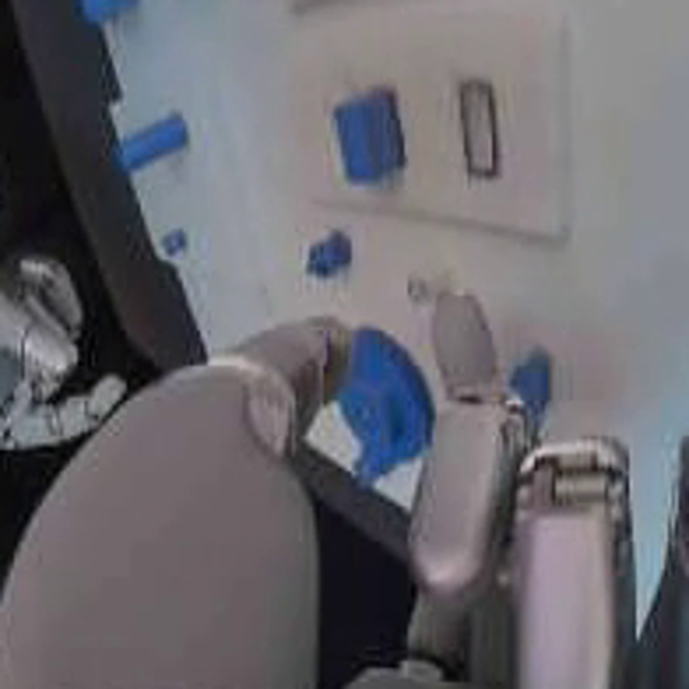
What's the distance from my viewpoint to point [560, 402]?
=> Point [560, 402] is at a depth of 6.6 in.
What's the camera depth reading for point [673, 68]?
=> Measured from the camera, point [673, 68] is 3.7 in away.
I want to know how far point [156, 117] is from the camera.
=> By my estimate, point [156, 117] is 11.3 in from the camera.
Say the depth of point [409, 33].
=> From the lens, point [409, 33] is about 5.5 in away.
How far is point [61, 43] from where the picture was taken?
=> Along the camera's viewing axis, point [61, 43] is 15.3 in out.
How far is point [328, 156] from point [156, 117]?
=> The vector from point [328, 156] to point [156, 117] has a length of 6.3 in.
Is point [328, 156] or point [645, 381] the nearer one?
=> Comparing point [328, 156] with point [645, 381], the nearer to the camera is point [645, 381].
